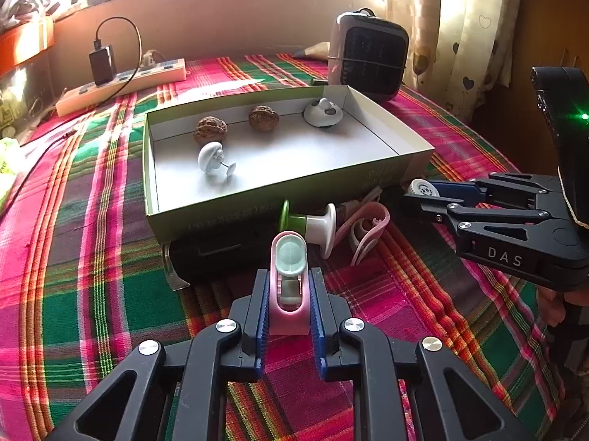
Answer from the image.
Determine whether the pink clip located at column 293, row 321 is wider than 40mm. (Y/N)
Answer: N
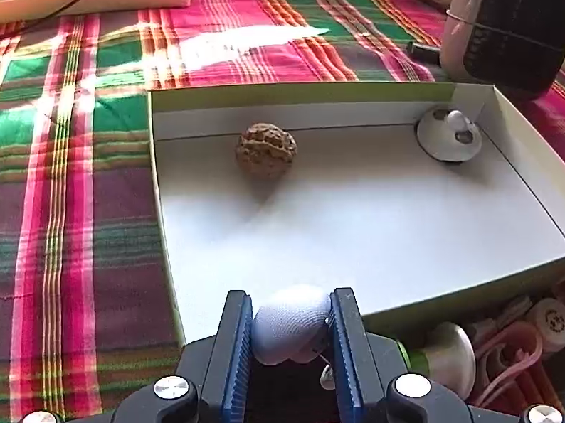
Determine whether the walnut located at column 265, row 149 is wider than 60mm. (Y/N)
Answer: N
